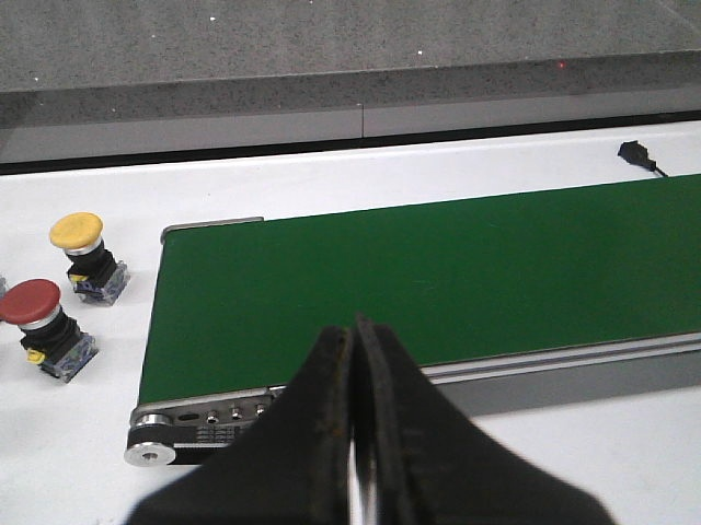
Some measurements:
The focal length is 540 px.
<question>In this image, which is closer: the point at (457, 326) or the point at (290, 191)?</question>
<answer>point at (457, 326)</answer>
<question>Which object lies further away from the lens, the point at (673, 270) or the point at (112, 288)?</question>
<answer>point at (112, 288)</answer>
<question>What is the depth value of the point at (675, 150) (centimetres)? Leave out the unit.</question>
<answer>60.2</answer>
<question>Q: distance between the point at (136, 368) and the point at (673, 270) (centimetres)? Leave out the unit.</question>
<answer>39.9</answer>
<question>Compute the depth of the point at (136, 368) in camera coordinates. I need it in centimetres. Leave out the unit.</question>
<answer>41.2</answer>
